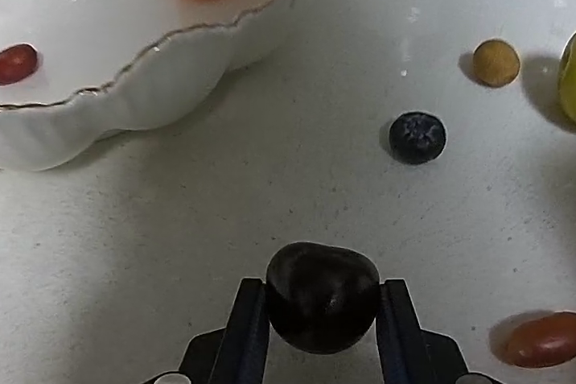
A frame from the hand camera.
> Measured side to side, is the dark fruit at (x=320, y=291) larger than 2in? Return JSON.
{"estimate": false}
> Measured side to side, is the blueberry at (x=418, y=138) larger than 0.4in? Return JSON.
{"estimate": true}
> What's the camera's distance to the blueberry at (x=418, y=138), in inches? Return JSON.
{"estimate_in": 7.4}
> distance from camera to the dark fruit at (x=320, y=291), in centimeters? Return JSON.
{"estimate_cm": 10.9}
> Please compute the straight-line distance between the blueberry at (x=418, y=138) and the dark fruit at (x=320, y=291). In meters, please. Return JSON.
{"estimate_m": 0.096}
